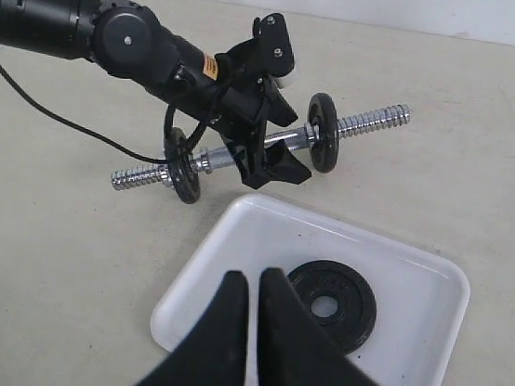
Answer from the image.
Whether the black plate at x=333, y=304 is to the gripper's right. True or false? true
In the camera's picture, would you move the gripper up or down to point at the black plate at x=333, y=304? down
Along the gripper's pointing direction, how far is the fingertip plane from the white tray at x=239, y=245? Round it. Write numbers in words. thirty-five centimetres
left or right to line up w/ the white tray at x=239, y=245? left
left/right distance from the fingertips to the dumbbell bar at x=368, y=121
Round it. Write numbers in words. right: thirteen centimetres
